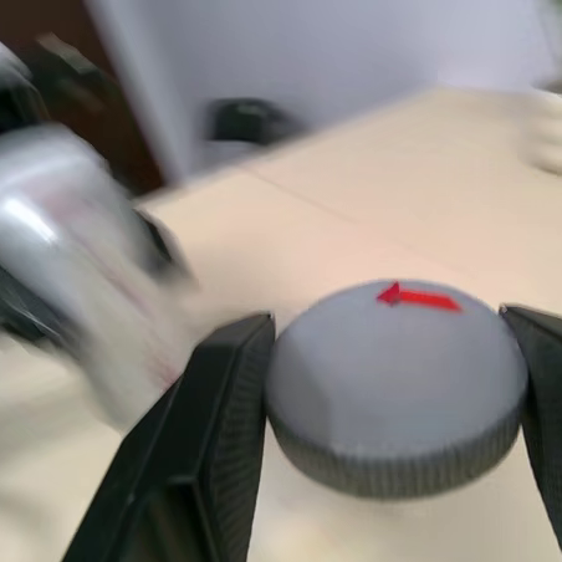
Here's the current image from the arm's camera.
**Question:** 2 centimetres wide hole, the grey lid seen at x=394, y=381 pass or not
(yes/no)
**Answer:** No.

